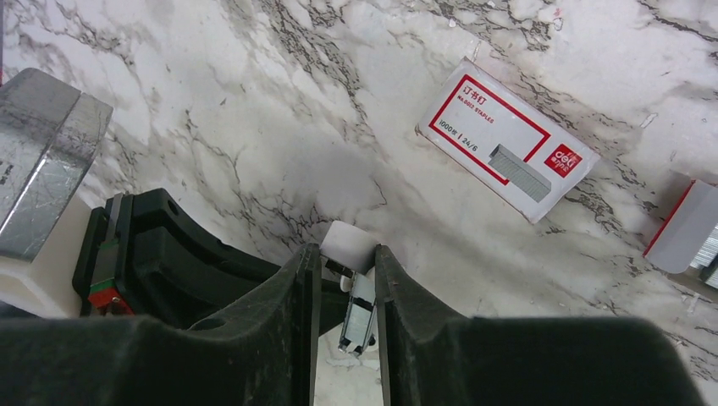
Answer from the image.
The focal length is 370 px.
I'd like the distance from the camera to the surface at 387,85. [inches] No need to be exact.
7 inches
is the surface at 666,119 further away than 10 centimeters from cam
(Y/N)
Y
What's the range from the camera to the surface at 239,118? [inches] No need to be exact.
9 inches
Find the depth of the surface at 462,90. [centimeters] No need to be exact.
16 centimeters
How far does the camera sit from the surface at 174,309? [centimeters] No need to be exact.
14 centimeters
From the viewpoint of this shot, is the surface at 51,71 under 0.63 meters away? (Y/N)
Y
